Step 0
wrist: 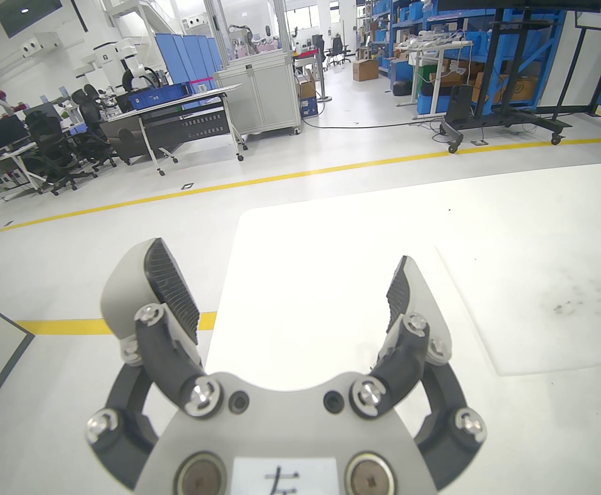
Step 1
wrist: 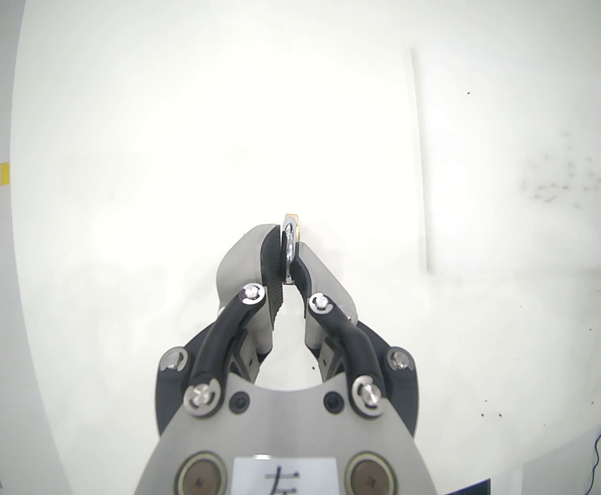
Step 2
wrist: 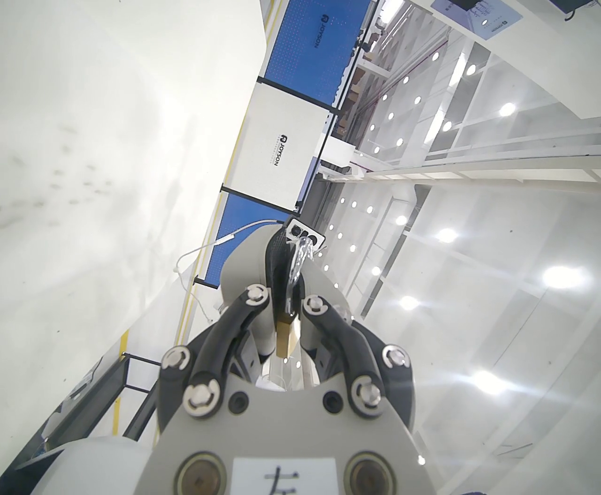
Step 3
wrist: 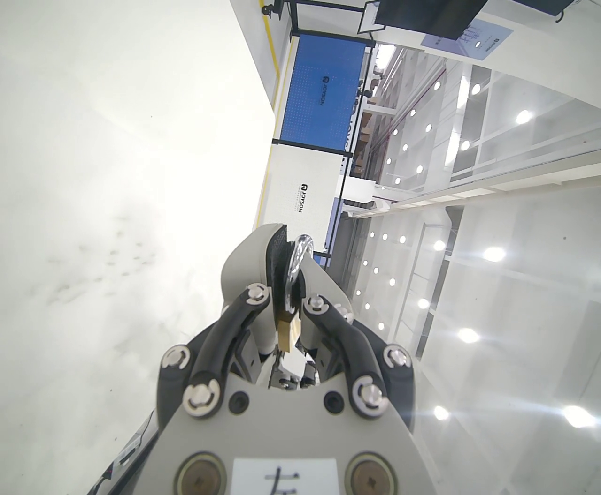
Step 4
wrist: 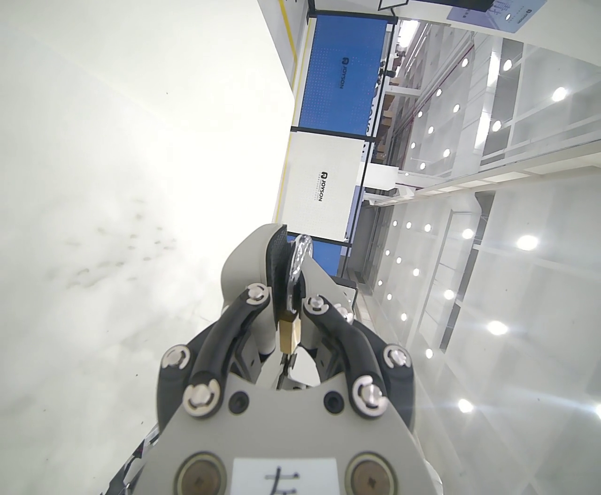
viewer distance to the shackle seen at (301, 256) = 12 cm
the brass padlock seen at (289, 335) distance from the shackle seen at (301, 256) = 4 cm
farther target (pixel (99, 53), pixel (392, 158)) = Pixel (392, 158)
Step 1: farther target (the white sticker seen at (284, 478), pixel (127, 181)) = Pixel (127, 181)
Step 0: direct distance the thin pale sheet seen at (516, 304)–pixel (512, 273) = 5 cm
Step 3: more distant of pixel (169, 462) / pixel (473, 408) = Pixel (473, 408)
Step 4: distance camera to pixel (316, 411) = 6 cm
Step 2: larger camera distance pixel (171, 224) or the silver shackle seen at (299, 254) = Pixel (171, 224)
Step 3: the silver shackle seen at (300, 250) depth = 12 cm
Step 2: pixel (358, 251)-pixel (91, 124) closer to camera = Pixel (91, 124)
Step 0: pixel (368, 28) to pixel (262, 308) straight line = 715 cm
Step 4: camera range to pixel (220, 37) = 22 cm
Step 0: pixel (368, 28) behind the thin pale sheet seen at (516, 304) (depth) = 463 cm
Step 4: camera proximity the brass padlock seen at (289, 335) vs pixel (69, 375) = The brass padlock seen at (289, 335)
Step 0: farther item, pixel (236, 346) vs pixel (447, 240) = Pixel (447, 240)
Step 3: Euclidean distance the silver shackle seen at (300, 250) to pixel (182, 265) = 26 cm
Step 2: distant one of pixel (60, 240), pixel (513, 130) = Pixel (513, 130)
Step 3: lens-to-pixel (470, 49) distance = 229 cm
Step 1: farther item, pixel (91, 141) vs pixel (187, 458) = Pixel (91, 141)
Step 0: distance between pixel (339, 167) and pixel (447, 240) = 185 cm
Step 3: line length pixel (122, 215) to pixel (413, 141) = 662 cm
